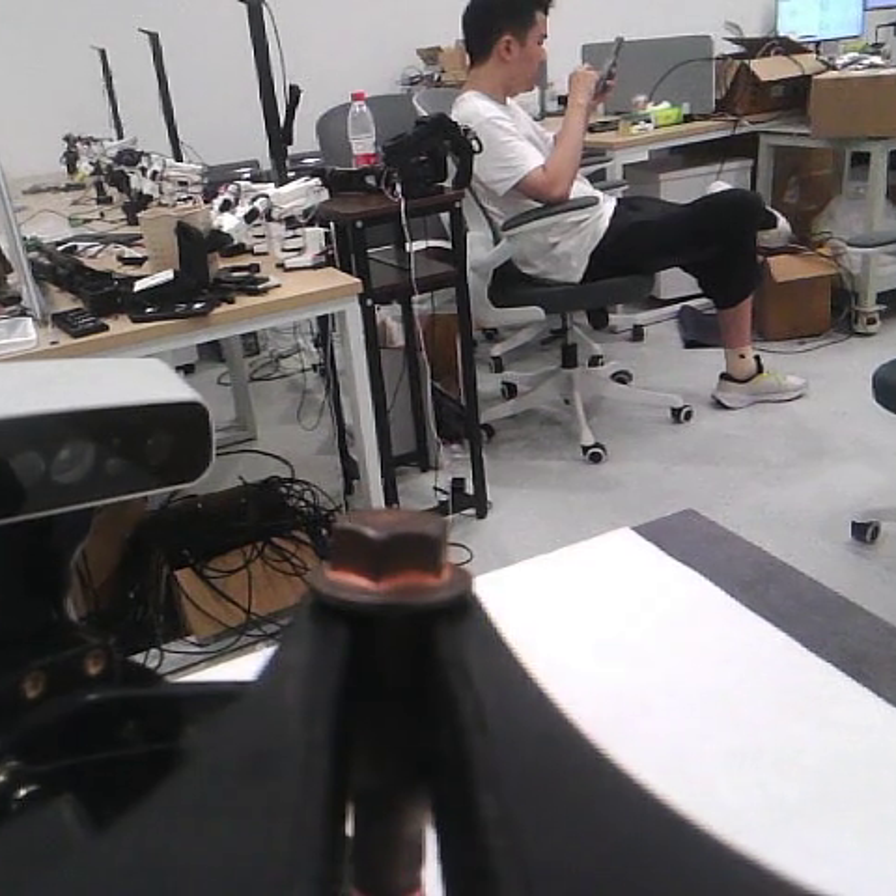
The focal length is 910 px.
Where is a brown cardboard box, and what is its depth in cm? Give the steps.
Position in the image: (794, 290)
Endpoints: (796, 254), (796, 336)
Span in pixels = 336 - 254 = 82 px
Physical span: about 28.6 cm
Distance from the camera = focal length * physical span / span in pixels = 910 * 28.6 / 82 = 317.4 cm
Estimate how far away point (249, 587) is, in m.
2.01
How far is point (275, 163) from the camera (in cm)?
208.1
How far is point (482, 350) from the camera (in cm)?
336.3
